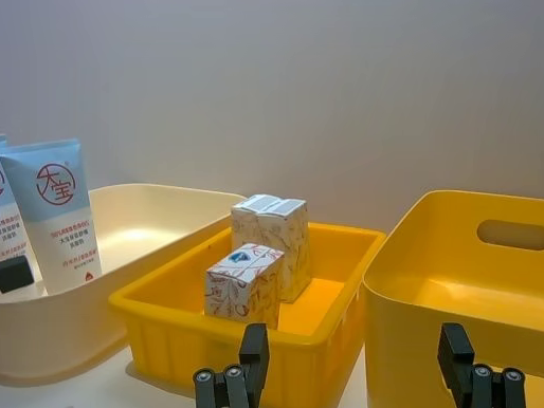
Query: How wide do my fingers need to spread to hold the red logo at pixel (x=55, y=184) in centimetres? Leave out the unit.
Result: 3.4
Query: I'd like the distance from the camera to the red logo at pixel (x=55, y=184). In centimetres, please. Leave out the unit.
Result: 37.7
